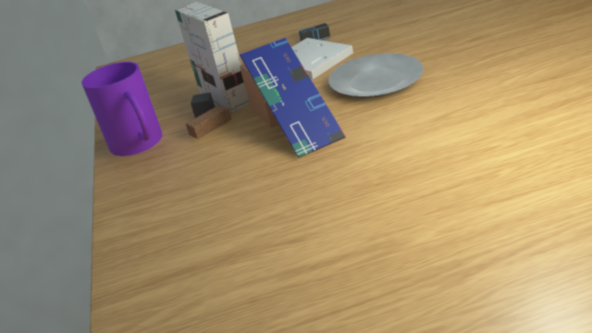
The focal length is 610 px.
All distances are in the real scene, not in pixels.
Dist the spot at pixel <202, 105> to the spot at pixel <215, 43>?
103 millimeters
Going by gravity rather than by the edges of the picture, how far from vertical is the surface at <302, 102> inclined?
53°
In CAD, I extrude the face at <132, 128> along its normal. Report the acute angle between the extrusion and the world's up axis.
90°
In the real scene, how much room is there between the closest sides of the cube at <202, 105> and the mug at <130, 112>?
55 millimeters
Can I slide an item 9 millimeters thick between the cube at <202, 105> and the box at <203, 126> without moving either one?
yes
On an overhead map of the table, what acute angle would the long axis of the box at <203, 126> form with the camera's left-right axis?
43°
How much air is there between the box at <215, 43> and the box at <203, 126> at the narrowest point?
10 millimeters
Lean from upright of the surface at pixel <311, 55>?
89°
